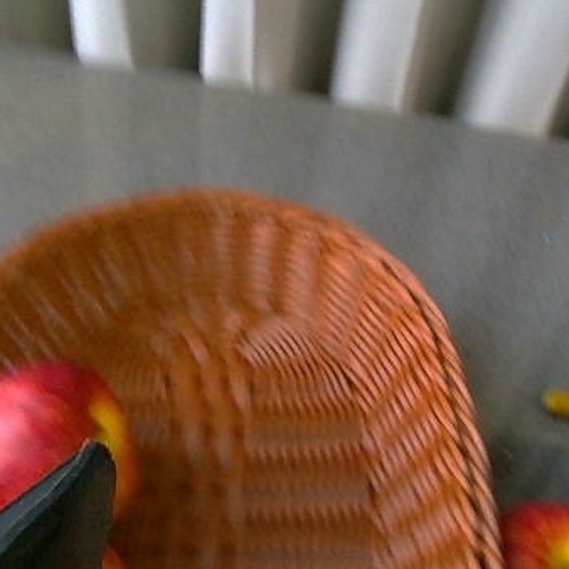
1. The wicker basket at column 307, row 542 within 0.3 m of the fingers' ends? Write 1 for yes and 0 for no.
1
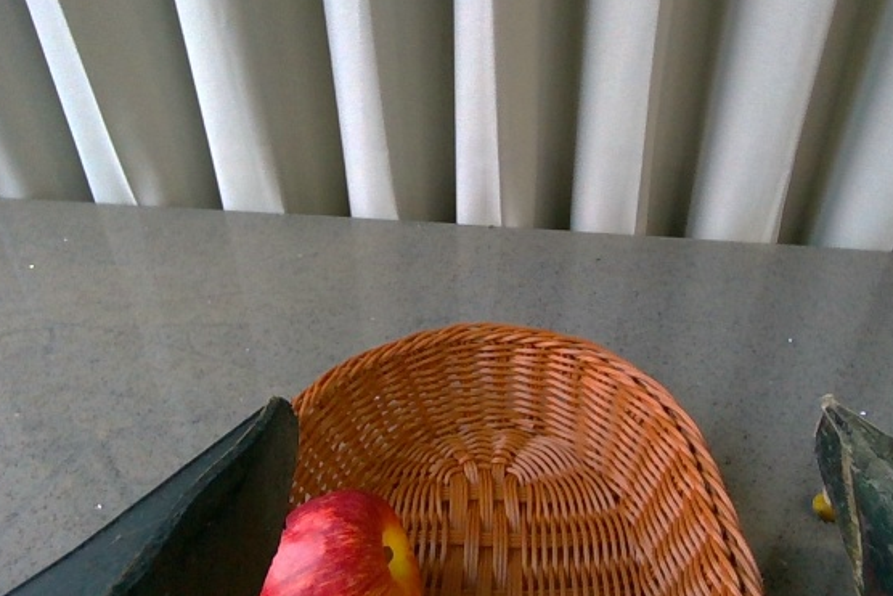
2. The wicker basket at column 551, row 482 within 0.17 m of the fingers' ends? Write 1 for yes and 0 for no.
0
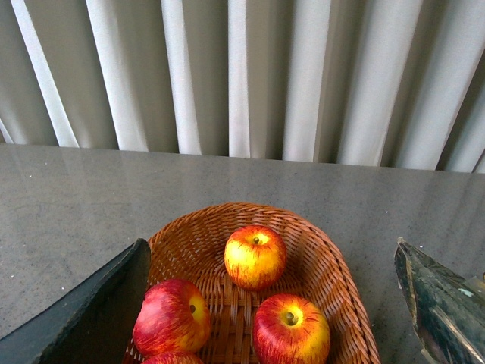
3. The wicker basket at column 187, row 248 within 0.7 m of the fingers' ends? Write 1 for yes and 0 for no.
1
